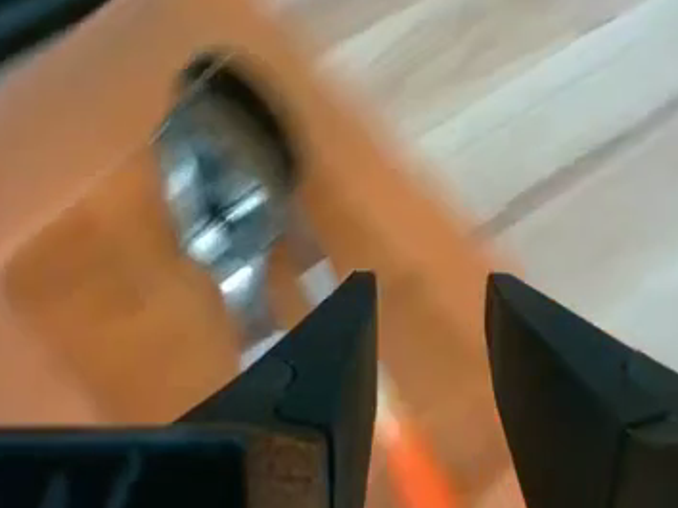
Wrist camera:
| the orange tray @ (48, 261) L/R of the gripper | left |
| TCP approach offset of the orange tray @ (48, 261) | 8.8 cm |
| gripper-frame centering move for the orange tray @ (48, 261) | left by 12.0 cm, down by 3.7 cm |
